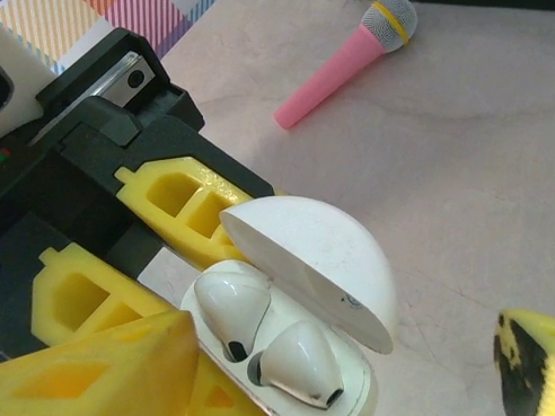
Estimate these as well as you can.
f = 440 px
(1) width of the small white earbud near (299, 364)?
(A) 1.5 centimetres (B) 2.5 centimetres
Solution: (A)
(2) Tell me the distance between the camera and the pink microphone.
(A) 66.9 centimetres (B) 42.6 centimetres (C) 27.1 centimetres (D) 105.1 centimetres
Solution: (B)
(3) Tell me the distance between the small white earbud near (299, 364) and the white charging case near (326, 268).
Solution: 1.8 centimetres
(4) Camera-to-white charging case near (326, 268) range?
(A) 8.2 centimetres (B) 14.9 centimetres (C) 27.1 centimetres
Solution: (A)
